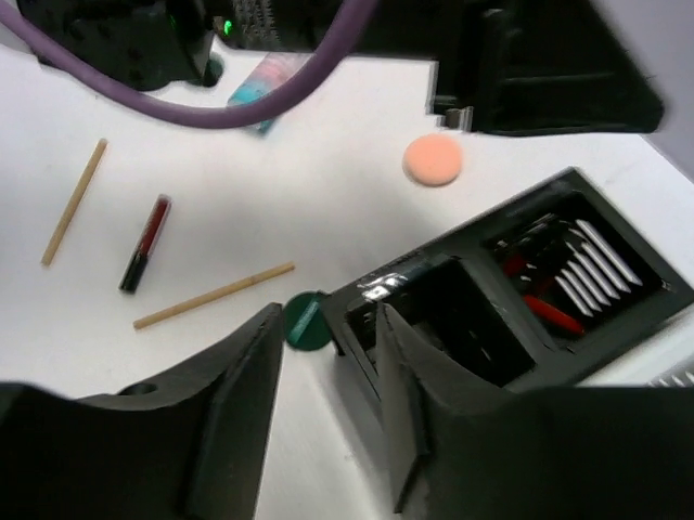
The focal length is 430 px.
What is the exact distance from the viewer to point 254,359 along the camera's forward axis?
0.327ft

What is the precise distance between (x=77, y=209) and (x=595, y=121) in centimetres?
46.8

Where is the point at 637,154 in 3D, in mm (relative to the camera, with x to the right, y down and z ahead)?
(293, -113, 424)

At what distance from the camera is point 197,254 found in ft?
1.346

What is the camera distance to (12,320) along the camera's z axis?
1.295ft

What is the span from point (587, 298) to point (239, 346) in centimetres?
28.3

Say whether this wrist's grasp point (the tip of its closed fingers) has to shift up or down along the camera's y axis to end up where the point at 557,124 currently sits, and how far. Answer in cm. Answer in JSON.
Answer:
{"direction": "up", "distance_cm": 8.1}

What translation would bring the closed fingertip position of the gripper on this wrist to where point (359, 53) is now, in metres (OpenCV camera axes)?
(0.012, -0.113, 0.042)

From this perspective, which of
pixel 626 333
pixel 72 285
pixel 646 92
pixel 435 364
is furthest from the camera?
pixel 72 285

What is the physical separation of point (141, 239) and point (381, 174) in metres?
0.247

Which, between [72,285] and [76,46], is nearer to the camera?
[76,46]

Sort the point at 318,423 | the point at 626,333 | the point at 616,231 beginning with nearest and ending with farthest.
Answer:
the point at 626,333, the point at 616,231, the point at 318,423

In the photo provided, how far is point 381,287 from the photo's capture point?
0.248m

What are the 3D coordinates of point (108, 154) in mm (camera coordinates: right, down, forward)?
(-265, -125, 468)

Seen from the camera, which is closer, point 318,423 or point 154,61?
point 154,61

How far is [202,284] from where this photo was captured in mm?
397

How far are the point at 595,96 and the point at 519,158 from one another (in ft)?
0.861

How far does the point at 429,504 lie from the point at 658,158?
48.4cm

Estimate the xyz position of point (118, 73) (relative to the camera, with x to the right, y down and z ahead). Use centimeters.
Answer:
(-11.0, -9.3, 20.1)

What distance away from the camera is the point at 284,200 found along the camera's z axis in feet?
1.406

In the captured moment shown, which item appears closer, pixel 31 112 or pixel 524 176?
pixel 524 176

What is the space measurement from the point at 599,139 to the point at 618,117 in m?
0.295

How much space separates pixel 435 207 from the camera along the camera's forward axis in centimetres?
41.5

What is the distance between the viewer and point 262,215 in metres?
0.423

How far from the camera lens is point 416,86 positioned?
0.479 metres

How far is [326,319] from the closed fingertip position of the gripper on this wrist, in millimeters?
96

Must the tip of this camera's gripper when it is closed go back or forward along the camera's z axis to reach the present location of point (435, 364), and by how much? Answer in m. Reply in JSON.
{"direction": "back", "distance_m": 0.057}
